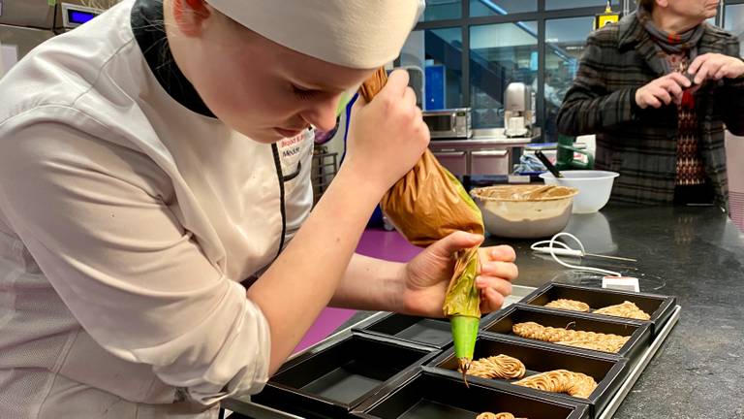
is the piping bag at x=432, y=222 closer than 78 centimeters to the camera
No

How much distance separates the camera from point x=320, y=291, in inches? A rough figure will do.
39

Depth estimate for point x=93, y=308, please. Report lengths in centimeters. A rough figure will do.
89

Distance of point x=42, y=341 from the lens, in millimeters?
967

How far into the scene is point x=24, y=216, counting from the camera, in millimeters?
870

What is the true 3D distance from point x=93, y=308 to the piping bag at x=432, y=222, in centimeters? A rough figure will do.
42

